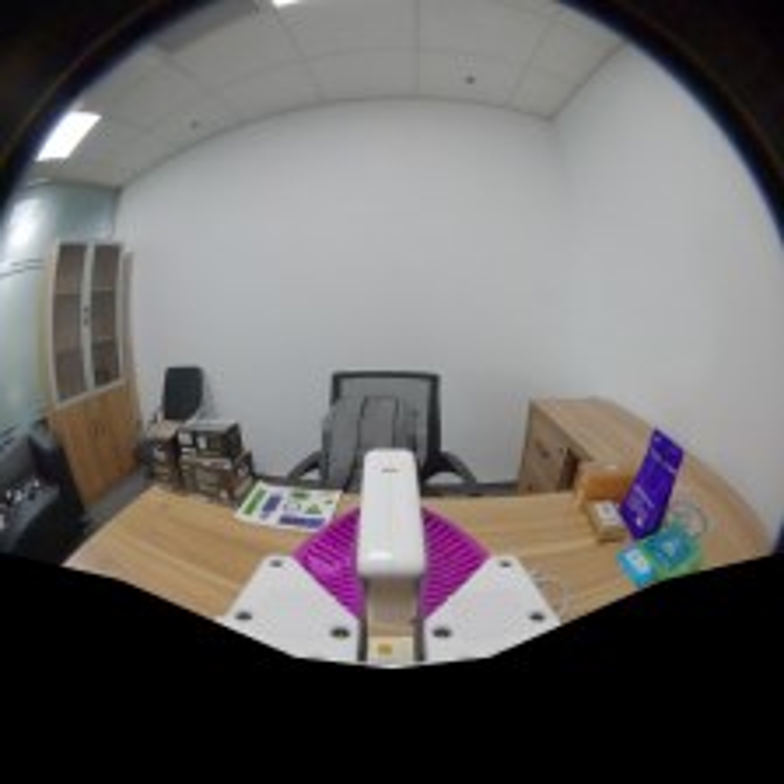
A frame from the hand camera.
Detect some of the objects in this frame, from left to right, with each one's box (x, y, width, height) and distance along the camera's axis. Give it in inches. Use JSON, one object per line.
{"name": "black office chair", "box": [133, 368, 70, 112], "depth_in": 65.2}
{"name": "cardboard box", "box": [147, 420, 39, 74], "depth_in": 19.9}
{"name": "cardboard box", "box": [178, 452, 78, 56], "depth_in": 20.3}
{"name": "cardboard box", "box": [178, 420, 67, 42], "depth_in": 19.8}
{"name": "printed paper sheet", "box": [234, 480, 109, 48], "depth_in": 21.8}
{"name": "black office chair", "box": [287, 371, 193, 126], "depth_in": 45.3}
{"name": "gray backpack", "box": [322, 396, 102, 98], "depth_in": 39.8}
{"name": "wooden cabinet", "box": [518, 402, 74, 92], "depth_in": 40.2}
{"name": "orange box", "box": [574, 462, 66, 42], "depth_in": 19.7}
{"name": "small yellow box", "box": [581, 500, 45, 42], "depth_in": 17.0}

